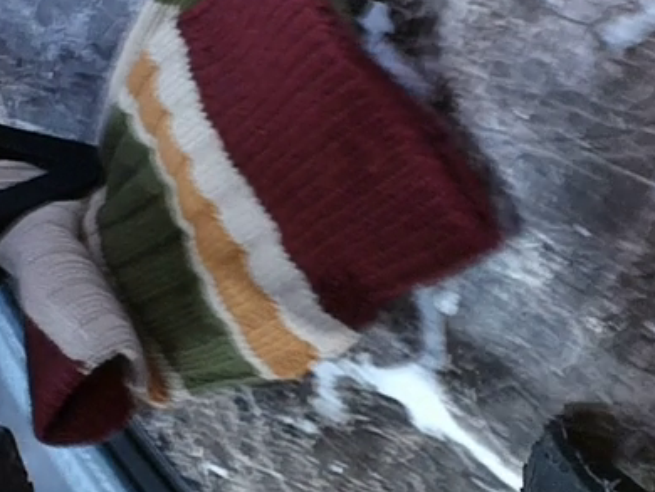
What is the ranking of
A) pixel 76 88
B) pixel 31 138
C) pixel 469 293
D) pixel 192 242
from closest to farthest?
pixel 469 293, pixel 192 242, pixel 31 138, pixel 76 88

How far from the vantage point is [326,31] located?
0.094m

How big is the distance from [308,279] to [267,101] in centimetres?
3.6

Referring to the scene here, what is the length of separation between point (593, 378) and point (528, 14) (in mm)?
62

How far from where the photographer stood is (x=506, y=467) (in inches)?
4.25

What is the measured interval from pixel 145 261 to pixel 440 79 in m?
0.089

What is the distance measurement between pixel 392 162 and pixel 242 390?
9.2cm

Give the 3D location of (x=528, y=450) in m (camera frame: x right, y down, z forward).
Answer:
(0.040, 0.040, 0.105)

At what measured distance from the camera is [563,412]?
0.318 ft

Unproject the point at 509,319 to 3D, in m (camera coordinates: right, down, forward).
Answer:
(0.033, 0.013, 0.100)

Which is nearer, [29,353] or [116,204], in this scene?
[29,353]

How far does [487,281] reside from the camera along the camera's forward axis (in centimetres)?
10.1

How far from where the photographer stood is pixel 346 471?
139 millimetres

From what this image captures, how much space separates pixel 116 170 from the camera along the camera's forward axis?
149 mm

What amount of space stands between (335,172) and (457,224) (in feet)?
0.080

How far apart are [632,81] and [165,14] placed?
99 mm

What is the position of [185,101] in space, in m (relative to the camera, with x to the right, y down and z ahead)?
(-0.031, -0.032, 0.121)

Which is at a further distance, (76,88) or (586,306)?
(76,88)

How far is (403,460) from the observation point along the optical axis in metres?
0.126

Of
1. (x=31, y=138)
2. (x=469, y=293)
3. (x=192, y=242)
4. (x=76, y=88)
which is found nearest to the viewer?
(x=469, y=293)

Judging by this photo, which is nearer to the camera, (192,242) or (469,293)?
(469,293)

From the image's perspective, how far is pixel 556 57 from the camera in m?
0.082

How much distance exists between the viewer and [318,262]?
11.3cm
